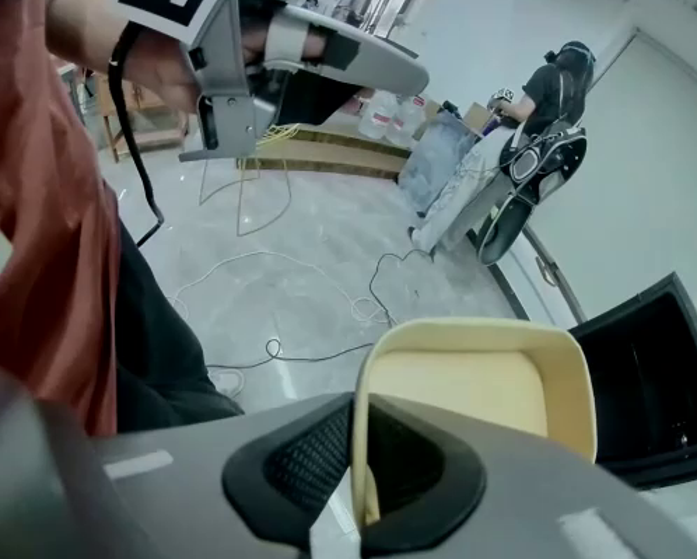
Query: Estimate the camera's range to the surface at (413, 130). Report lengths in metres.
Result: 1.95 metres
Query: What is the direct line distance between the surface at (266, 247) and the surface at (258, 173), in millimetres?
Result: 658 millimetres
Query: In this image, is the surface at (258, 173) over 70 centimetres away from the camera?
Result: yes
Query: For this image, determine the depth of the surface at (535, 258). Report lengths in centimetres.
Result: 141 centimetres
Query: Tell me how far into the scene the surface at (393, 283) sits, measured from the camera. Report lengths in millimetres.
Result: 1211 millimetres
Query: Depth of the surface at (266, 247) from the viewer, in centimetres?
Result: 106 centimetres
